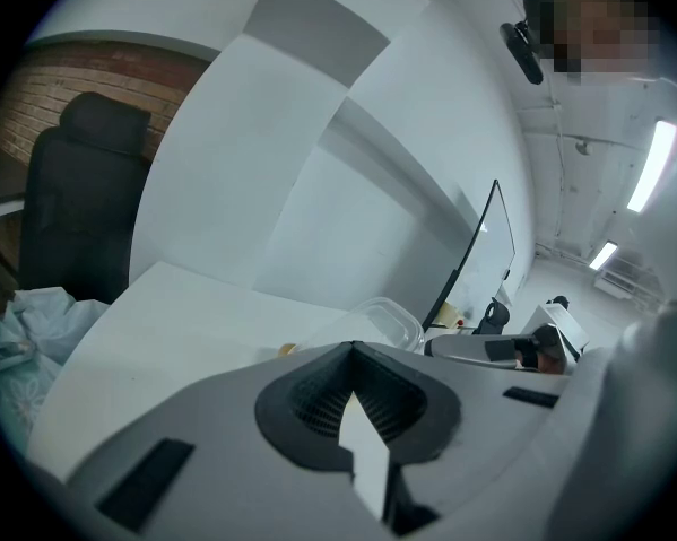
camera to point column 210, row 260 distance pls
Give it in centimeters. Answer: 43.1
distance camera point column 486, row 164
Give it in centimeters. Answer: 79.7
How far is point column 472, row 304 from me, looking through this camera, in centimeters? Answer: 102.1
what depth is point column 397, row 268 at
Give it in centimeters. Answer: 100.0
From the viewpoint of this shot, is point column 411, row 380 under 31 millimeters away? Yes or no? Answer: No.
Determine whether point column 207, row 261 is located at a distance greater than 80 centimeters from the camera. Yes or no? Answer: No.
